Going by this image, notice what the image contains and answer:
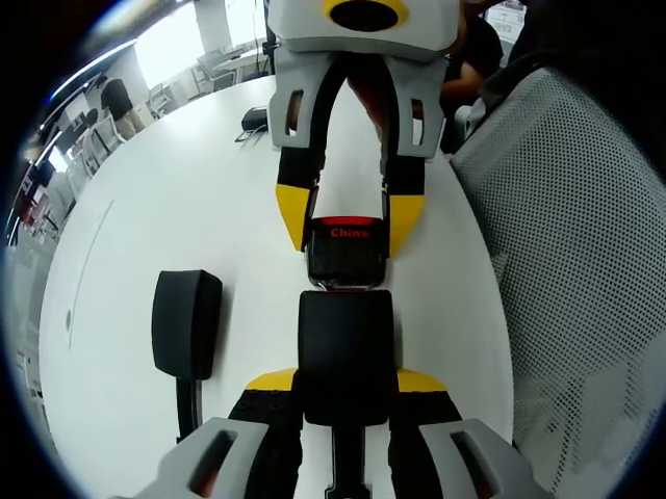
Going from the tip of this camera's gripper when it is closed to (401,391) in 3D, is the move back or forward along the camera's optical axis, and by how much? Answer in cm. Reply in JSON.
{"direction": "back", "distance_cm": 3.8}

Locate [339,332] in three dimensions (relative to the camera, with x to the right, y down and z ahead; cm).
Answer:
(-0.1, 3.3, 10.3)

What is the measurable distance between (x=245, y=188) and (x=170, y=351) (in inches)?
6.34

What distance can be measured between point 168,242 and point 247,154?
13.5 cm

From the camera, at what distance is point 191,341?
0.11m

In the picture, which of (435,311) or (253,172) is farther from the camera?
(253,172)

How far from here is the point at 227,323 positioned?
137 millimetres

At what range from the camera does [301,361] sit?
0.10m

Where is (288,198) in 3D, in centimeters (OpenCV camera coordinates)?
(-3.1, -3.8, 12.1)

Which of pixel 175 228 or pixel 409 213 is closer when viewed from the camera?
pixel 409 213

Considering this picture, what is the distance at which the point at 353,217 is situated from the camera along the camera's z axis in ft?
0.44

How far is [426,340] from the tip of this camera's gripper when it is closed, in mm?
53

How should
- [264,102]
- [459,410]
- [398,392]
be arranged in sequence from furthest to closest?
[264,102] > [459,410] > [398,392]

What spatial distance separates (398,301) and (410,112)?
117 millimetres

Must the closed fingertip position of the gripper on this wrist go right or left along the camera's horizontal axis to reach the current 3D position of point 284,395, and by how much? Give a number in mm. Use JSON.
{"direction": "left", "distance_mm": 27}

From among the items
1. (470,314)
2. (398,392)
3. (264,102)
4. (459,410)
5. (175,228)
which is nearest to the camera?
(398,392)

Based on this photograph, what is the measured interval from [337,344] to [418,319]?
63mm

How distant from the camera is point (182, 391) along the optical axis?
0.10 metres

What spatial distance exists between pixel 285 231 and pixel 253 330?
7.9cm

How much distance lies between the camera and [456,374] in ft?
0.39

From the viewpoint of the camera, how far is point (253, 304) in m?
0.14

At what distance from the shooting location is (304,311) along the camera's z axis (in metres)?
0.11

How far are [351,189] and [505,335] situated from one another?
17.5 centimetres

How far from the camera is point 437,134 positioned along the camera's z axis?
3.90 inches

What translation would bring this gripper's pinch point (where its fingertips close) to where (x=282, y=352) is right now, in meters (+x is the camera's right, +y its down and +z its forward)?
(-0.042, -0.002, 0.013)

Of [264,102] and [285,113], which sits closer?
[285,113]

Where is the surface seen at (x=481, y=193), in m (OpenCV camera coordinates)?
(0.141, -0.071, 0.183)
